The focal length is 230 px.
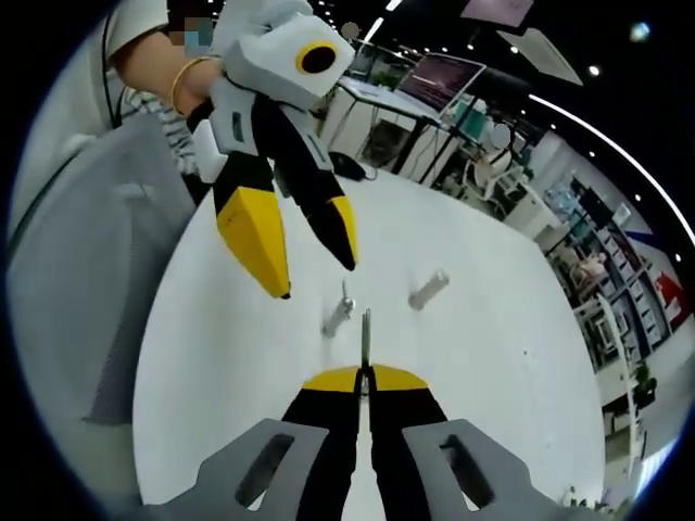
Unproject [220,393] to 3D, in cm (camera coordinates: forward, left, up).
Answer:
(15.3, 12.2, -11.4)

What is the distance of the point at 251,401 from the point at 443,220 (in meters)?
0.508

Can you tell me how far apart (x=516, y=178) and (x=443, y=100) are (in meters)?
3.312

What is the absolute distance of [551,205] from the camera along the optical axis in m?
3.270

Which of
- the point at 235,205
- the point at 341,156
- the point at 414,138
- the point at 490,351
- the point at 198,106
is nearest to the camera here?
the point at 235,205

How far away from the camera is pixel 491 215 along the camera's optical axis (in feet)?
10.228

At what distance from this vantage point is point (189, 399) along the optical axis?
5.29 inches

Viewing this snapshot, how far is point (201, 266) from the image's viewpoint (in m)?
0.219

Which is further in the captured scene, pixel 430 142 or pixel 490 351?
pixel 430 142

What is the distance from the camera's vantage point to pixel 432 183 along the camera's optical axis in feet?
7.090

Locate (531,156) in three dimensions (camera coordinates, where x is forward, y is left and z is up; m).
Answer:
(3.814, -4.037, 2.537)

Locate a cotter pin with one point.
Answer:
[366,335]

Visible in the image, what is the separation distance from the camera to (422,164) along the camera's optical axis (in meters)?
1.921

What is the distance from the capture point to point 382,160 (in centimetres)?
238.0

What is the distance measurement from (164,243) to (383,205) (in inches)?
15.20

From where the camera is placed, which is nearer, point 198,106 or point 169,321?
point 198,106

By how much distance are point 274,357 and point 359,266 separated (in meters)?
0.168

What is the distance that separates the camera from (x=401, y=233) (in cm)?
40.4
